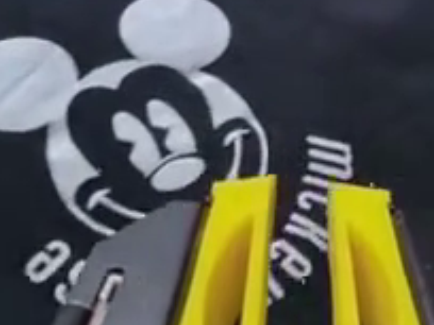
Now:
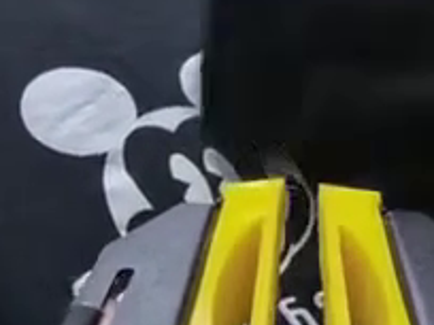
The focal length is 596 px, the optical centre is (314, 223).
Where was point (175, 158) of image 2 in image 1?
[119, 116]
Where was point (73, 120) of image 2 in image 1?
[14, 94]
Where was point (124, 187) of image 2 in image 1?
[68, 157]
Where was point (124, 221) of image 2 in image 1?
[70, 192]
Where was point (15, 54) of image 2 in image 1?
out of view
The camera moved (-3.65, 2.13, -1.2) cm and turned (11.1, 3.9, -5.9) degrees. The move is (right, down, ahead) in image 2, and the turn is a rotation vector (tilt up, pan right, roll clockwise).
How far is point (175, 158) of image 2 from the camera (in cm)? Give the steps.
Match in image 1: (119, 116)
Lens distortion: too large to triangulate
Depth by eye ≈ 25.8 cm
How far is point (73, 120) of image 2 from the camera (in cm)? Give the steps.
Match in image 1: (14, 94)
Lens distortion: too large to triangulate
Depth by eye ≈ 24.8 cm
